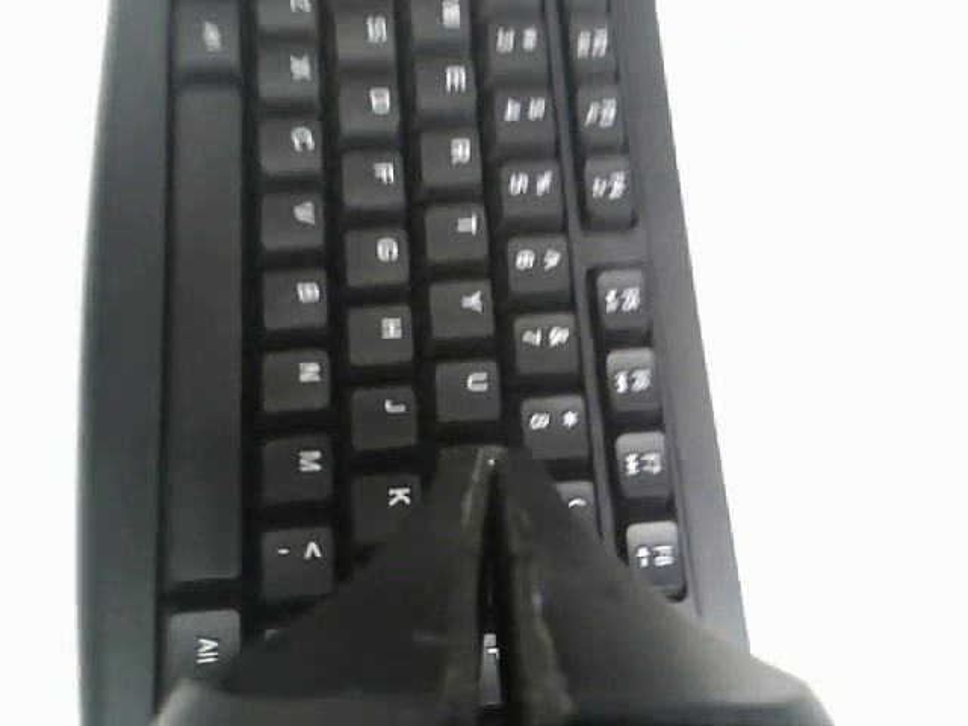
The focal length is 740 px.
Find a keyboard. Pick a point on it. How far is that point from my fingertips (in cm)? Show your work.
Where the fingertips would meet: pixel (492, 543), depth ~ 12.0 cm
Keyboard: pixel (387, 235), depth ~ 17.6 cm
Ahead = object depth - fingertip depth = 17.6 - 12.0 = 5.6 cm
Right of the fingertips ~ -2.4 cm
Down from the fingertips ~ -5.7 cm
Straight-line distance = sqrt(ahead**2 + right**2 + down**2) = sqrt(5.6**2 + (-2.4)**2 + (-5.7)**2) = 8.3 cm
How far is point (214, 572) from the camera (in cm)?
15.7
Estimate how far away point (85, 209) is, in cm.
19.0
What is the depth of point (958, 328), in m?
0.204
